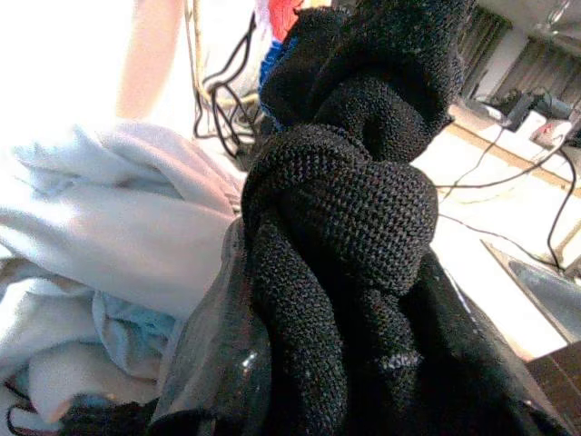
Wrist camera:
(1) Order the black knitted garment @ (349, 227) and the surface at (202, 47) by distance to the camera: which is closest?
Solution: the black knitted garment @ (349, 227)
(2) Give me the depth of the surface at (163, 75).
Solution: 0.399 metres
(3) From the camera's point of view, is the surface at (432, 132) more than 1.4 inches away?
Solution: yes
